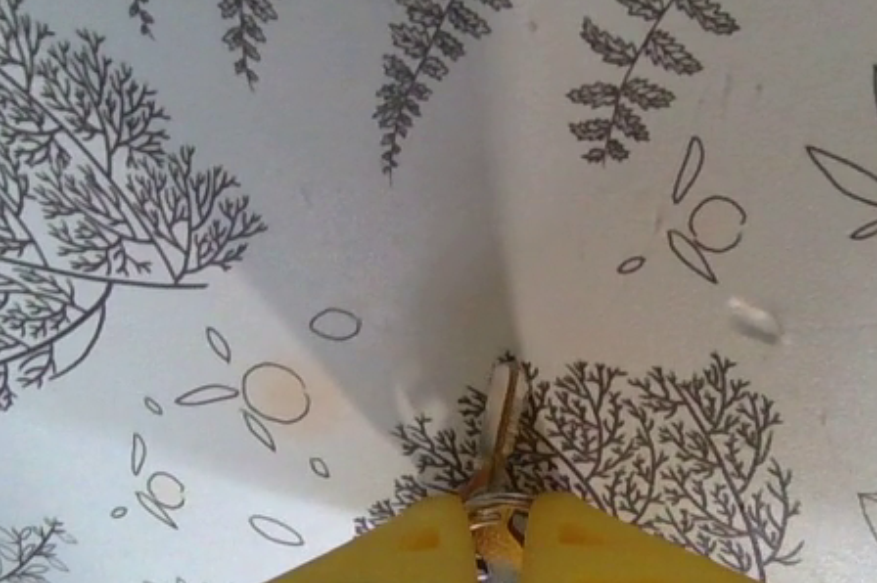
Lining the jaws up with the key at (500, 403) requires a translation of 0.0 in right and 0.6 in up.
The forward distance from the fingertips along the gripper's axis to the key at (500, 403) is 0.2 in.
